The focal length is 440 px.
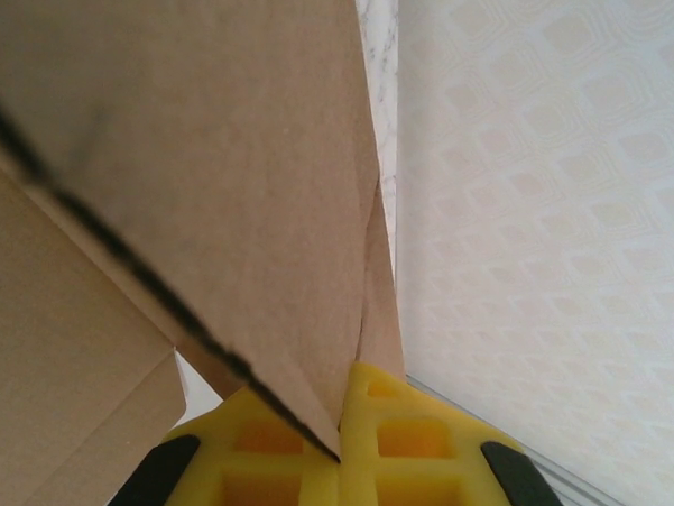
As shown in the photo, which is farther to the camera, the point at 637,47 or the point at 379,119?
the point at 379,119

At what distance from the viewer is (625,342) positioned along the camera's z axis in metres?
0.427

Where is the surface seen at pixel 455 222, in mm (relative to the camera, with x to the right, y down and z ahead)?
(128, -33, 473)

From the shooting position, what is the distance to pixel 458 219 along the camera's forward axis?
0.468 metres

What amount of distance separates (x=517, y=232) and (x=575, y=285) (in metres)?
0.075

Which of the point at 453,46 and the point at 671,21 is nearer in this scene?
the point at 671,21

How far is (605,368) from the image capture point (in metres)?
0.469

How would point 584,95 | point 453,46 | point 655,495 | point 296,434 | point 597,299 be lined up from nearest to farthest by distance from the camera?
point 296,434, point 584,95, point 453,46, point 597,299, point 655,495

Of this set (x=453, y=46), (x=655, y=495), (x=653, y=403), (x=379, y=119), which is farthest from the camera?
(x=655, y=495)

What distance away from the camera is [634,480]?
57.2 cm

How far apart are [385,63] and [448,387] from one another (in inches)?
22.17

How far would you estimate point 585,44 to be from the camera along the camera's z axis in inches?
11.28

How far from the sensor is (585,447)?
1.942ft

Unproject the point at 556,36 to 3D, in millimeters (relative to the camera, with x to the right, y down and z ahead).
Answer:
(149, -146, 295)

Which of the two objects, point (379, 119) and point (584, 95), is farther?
point (379, 119)

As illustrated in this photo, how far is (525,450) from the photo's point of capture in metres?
0.700

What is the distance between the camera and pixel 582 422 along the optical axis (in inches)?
22.06

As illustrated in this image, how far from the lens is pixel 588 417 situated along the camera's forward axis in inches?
21.49

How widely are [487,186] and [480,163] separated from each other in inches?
1.00

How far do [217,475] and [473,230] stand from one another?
1.447 ft

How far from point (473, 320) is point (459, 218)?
0.548 feet

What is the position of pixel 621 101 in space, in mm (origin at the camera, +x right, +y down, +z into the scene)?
(192, -102, 294)

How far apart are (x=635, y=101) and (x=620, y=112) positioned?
11 mm
